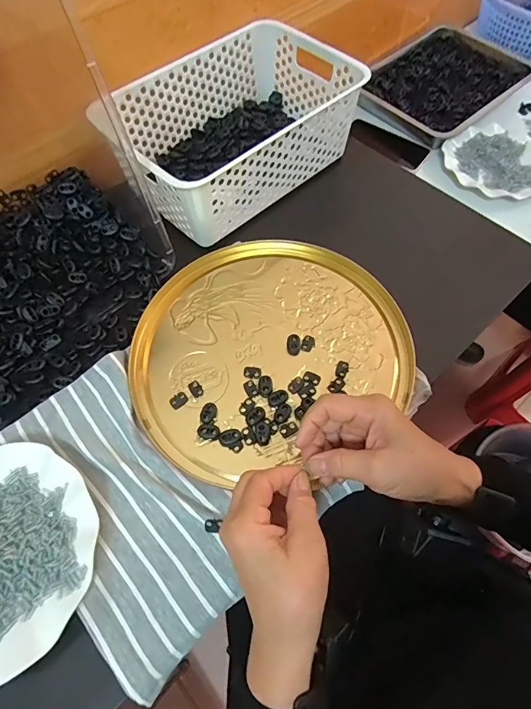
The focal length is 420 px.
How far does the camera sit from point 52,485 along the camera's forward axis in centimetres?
38.2

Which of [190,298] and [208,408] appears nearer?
[208,408]

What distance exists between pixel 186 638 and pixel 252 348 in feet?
0.89

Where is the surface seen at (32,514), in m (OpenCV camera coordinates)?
(-0.210, 0.145, 0.375)

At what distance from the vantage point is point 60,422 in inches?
16.80

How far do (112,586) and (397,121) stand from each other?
0.85m

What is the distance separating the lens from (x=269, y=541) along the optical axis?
0.28 metres

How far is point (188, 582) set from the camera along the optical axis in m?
0.36

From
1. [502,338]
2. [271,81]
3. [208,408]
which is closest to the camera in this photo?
[208,408]

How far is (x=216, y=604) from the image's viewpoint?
349 millimetres

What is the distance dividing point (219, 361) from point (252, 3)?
1.681ft

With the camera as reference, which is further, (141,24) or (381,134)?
(381,134)

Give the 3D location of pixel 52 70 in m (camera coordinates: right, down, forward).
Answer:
(-0.231, -0.307, 0.449)

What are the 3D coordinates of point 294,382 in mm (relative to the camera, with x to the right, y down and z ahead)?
(31, 29, 438)

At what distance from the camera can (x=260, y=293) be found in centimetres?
49.0

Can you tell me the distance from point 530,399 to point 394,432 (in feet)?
4.16

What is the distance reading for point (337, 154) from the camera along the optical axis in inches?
23.44

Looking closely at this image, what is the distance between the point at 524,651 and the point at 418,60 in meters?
1.02

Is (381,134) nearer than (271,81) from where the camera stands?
No

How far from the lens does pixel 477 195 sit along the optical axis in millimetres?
708

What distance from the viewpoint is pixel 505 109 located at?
0.81 meters

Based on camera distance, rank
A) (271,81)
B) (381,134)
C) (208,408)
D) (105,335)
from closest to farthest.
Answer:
1. (208,408)
2. (105,335)
3. (271,81)
4. (381,134)

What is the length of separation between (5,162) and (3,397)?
0.27 m
